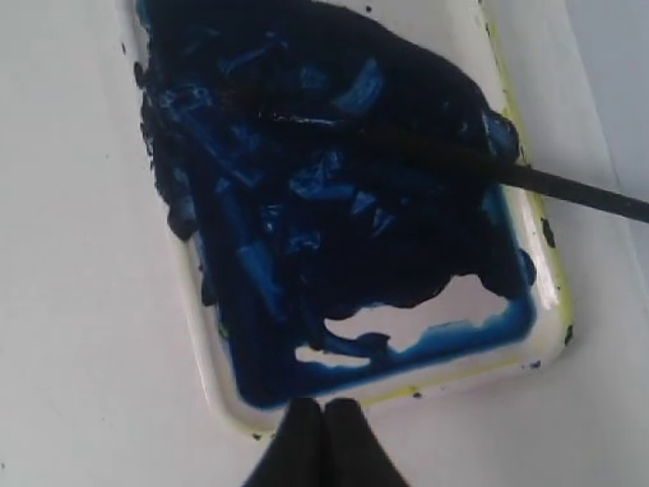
> how far from the brush at pixel 597,196 are the gripper tips right now
A: 14.9 inches B: 10.6 inches C: 21.0 inches
B: 10.6 inches
> whats the distance gripper tips -> the tray at pixel 204,370
A: 2.8 inches B: 5.6 inches C: 3.9 inches D: 7.8 inches
D: 7.8 inches
